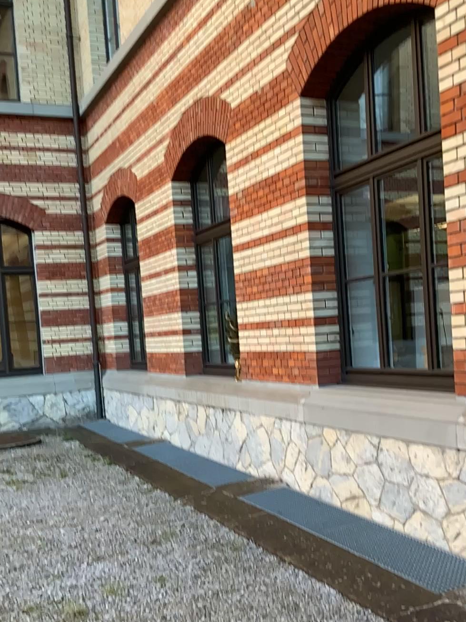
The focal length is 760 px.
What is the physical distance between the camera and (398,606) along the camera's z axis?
372 centimetres

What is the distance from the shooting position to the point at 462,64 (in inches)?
174

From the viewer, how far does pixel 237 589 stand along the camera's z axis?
421 cm

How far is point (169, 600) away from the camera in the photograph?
4.10 m

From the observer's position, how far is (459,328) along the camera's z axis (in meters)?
4.60

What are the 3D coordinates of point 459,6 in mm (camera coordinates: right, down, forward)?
(1311, -1755, 4452)

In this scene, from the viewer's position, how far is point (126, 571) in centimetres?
461

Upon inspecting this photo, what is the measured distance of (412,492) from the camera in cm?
489

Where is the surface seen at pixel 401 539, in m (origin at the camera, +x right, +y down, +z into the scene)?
(1.09, 1.47, 4.76)

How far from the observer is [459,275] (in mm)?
4542

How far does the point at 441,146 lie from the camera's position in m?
4.55
